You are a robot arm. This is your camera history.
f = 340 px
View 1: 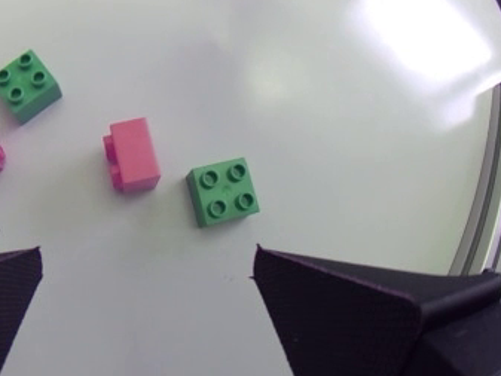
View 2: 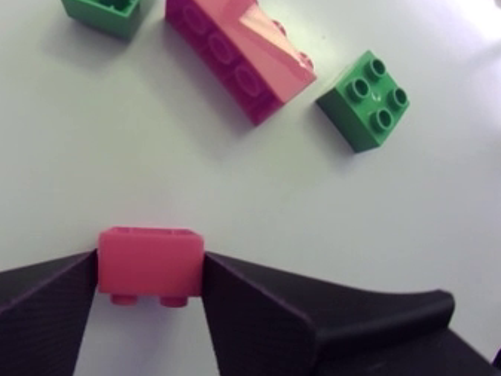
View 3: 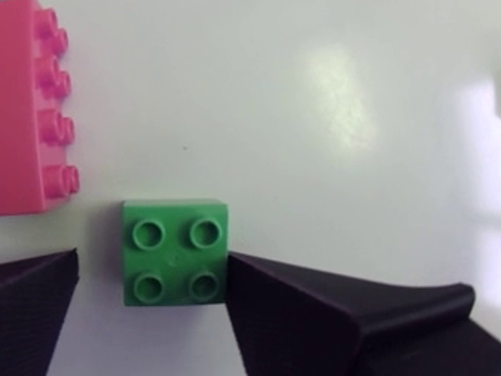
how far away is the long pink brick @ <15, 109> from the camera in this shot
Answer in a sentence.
Its depth is about 6.9 cm.
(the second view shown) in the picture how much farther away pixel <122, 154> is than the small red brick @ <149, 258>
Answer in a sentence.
Pixel <122, 154> sits 3.6 cm further back.
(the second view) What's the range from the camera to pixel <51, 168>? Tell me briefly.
Looks like 11.4 cm.
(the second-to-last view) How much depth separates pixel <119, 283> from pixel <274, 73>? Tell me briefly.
2.5 cm behind.
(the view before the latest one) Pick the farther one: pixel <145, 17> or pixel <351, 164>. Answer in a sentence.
Pixel <351, 164> is the more distant one.
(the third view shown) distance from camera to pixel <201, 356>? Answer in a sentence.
The camera is 12.0 cm from pixel <201, 356>.
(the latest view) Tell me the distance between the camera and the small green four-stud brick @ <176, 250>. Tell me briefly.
Close to 10.6 cm.
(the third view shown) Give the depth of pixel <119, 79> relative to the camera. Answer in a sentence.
It's 10.5 cm away.
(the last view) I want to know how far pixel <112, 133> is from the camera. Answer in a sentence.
Pixel <112, 133> sits about 10.5 cm away.
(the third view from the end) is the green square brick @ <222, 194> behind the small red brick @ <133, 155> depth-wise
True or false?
True.
